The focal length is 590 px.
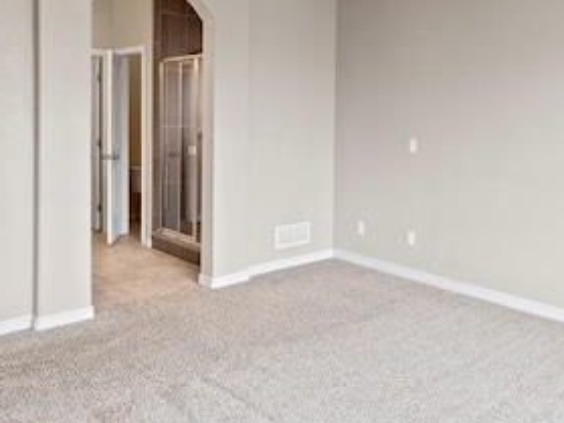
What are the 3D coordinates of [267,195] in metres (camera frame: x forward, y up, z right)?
(5.47, 0.17, -0.10)

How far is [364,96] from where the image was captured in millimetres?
5444

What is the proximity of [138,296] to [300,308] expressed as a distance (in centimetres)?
129

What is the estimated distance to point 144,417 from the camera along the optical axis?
304cm

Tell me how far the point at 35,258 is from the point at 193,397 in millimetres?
1687

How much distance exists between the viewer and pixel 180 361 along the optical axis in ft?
12.0

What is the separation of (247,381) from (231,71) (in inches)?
102

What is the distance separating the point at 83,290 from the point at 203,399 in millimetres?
1635

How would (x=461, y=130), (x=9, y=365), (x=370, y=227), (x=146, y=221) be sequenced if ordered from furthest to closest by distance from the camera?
(x=146, y=221), (x=370, y=227), (x=461, y=130), (x=9, y=365)

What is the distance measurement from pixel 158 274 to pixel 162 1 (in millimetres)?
2877

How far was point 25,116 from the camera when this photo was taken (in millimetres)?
4087

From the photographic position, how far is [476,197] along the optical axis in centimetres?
454

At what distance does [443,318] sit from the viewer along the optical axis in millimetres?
4181

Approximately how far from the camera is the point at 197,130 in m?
6.03

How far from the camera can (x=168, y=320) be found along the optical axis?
4.36 meters

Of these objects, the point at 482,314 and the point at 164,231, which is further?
the point at 164,231

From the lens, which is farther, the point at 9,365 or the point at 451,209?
the point at 451,209

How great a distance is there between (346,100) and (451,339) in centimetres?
269

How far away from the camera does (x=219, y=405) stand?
3.12 metres

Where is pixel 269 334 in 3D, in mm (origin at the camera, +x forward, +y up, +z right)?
(4029, -780, -48)

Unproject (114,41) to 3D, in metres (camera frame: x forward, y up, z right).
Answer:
(7.17, 2.03, -1.93)

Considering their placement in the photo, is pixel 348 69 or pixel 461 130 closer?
pixel 461 130

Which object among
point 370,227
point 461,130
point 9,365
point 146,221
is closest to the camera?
point 9,365
